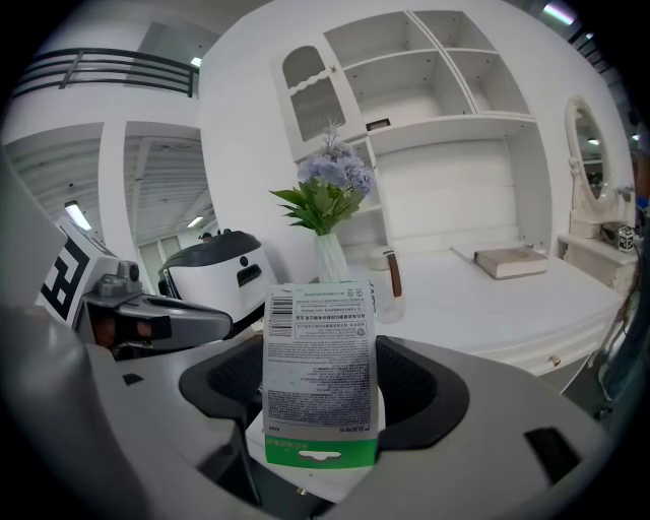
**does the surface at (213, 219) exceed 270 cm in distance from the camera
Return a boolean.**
True

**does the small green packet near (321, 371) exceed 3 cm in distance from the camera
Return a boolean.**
True

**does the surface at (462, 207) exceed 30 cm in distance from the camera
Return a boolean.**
True

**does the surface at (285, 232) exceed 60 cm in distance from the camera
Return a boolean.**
True

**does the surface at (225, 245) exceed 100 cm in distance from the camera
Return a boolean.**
False

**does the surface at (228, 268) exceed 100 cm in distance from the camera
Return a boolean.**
False

